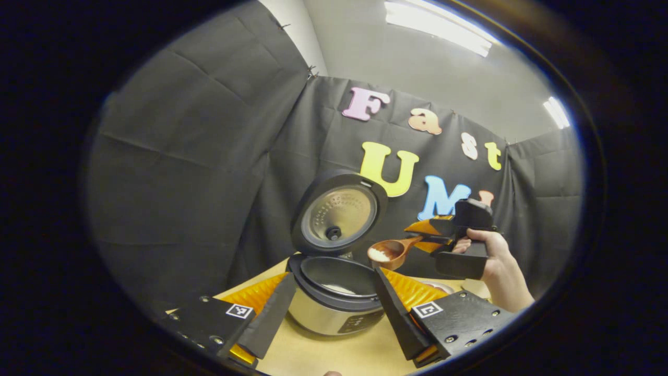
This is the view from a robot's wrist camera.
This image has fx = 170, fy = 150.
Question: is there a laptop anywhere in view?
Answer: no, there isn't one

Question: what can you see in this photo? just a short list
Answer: rice cooker, wooden ladle, grippers, a hand, colorful letters, black curtains, ceiling lights

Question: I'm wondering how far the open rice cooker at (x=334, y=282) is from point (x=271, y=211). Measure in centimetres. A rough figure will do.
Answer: 61

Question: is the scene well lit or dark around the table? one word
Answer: lit

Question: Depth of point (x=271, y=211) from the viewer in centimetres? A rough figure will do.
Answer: 88

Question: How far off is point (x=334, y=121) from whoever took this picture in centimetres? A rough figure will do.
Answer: 101

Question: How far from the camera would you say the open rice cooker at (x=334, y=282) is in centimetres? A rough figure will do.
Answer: 41

